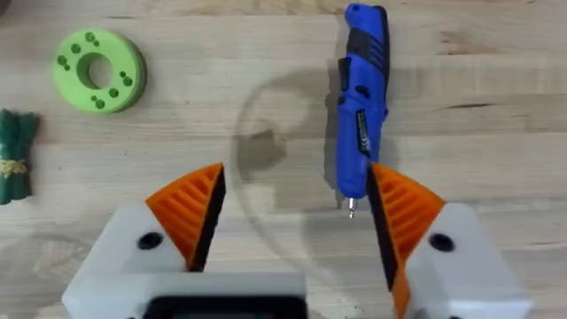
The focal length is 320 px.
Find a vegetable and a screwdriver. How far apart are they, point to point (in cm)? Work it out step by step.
Vegetable: at (16, 155), depth ≈ 34.8 cm
Screwdriver: at (363, 105), depth ≈ 33.2 cm
Offset across the image ≈ 37.3 cm
Depth offset = 34.8 − 33.2 = 1.6 cm
Total distance = √(offset across the image² + depth offset²) = √(37.3² + 1.6²) = 37.3 cm
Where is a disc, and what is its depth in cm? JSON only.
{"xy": [98, 70], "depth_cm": 35.5}
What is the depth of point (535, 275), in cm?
40.6
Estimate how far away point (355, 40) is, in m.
0.333
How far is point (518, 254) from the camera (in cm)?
40.2
